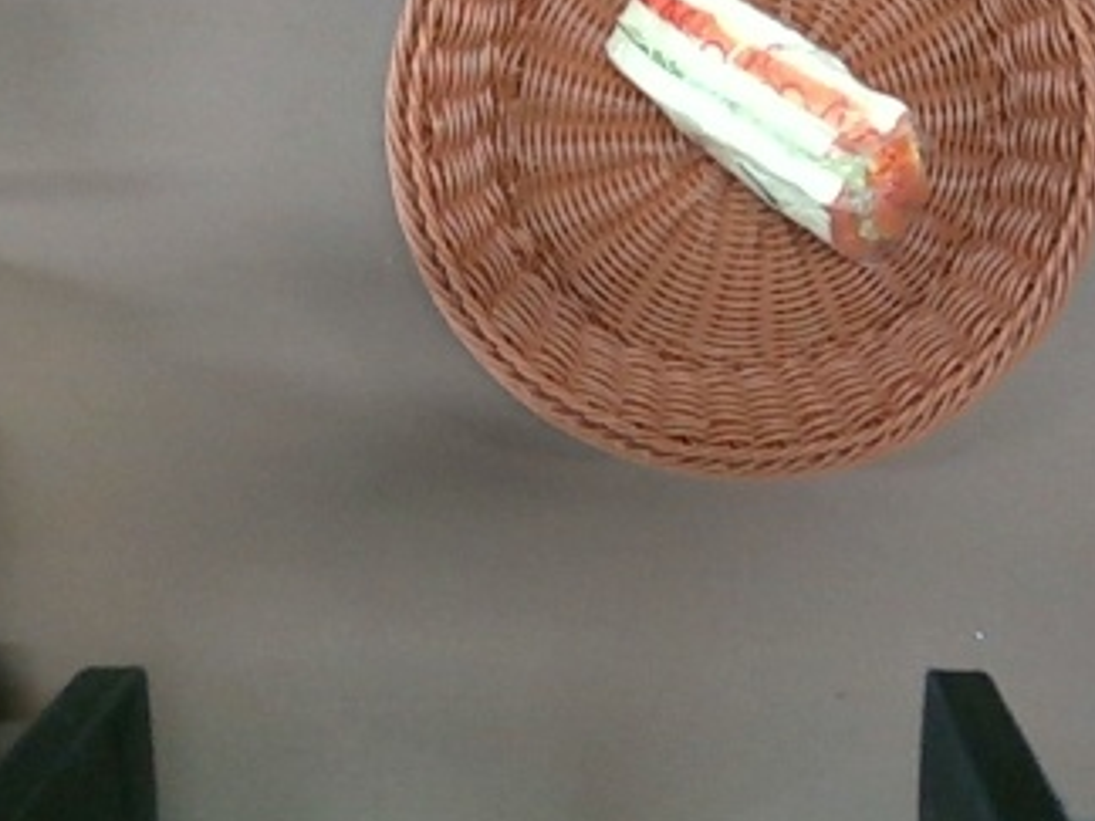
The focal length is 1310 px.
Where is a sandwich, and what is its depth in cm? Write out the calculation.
Pixel: (765, 103)
Edge pixels: (728, 167), (812, 40)
Apparent size = √((812 − 728)² + (167 − 40)²) = 152 px
Real size ≈ 5.6 cm
Depth = focal length × real size / apparent size = 1310 × 5.6 / 152 = 48.3 cm
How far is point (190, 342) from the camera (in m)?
0.612
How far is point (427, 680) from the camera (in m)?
0.649
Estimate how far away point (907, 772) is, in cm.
65.3
